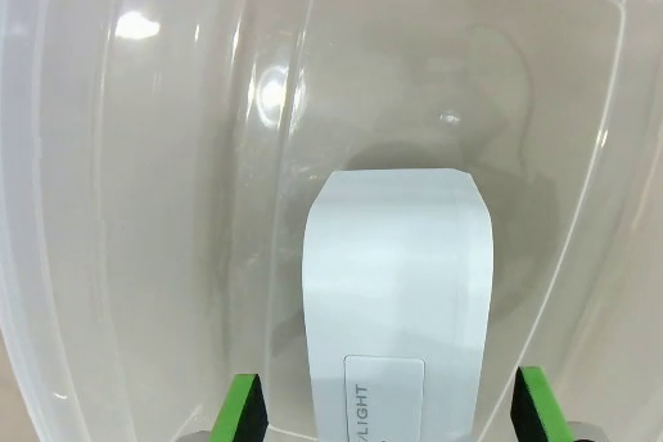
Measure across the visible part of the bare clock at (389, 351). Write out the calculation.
True size ≈ 4.5 cm
Opposite edges: (307, 351), (483, 351)
Size in the image = 483 − 307 = 176 px
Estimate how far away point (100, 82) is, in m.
0.16
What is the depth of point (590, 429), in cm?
11.4
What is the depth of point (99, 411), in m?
0.25
